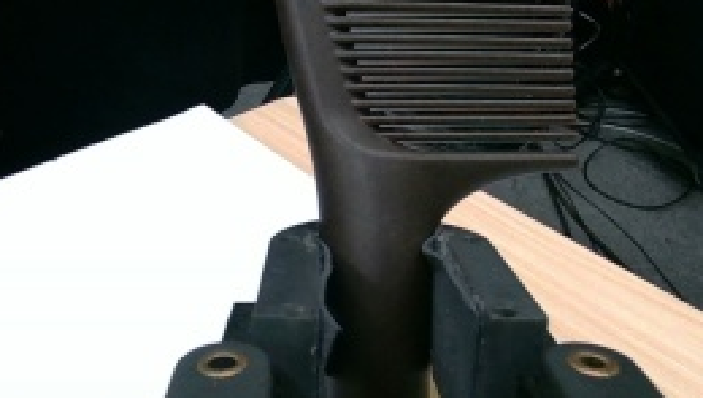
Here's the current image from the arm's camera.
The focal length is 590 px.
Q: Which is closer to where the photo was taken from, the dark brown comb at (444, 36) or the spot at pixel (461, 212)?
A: the dark brown comb at (444, 36)
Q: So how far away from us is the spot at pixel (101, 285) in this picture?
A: 30cm
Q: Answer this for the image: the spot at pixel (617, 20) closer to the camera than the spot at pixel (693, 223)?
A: no
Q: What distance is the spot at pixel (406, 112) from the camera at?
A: 10cm
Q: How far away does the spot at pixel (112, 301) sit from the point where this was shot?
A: 29cm
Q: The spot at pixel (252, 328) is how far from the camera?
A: 7cm
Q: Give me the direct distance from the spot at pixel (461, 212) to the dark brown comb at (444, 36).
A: 30cm
